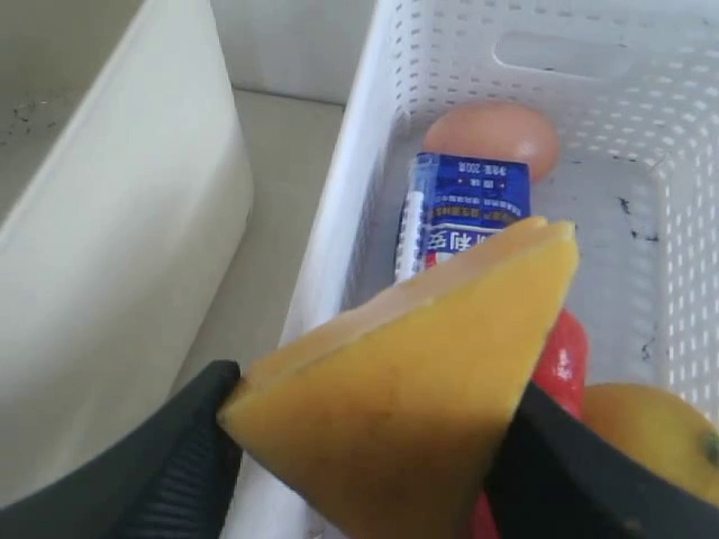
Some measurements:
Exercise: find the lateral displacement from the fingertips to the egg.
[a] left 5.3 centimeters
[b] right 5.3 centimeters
[b]
